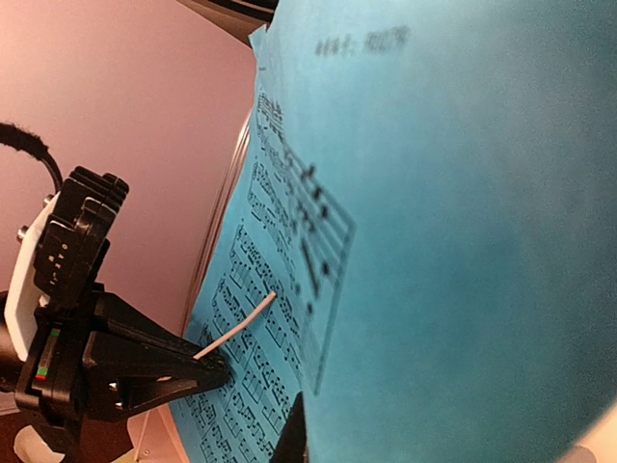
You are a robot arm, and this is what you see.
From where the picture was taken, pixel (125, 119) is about 55.0 centimeters away.
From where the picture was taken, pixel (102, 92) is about 48.5 centimeters away.
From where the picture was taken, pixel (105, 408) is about 13.2 centimeters away.
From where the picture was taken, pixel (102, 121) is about 51.0 centimeters away.
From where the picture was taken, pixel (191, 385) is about 16.2 centimeters away.
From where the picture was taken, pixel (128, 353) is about 13.5 centimeters away.
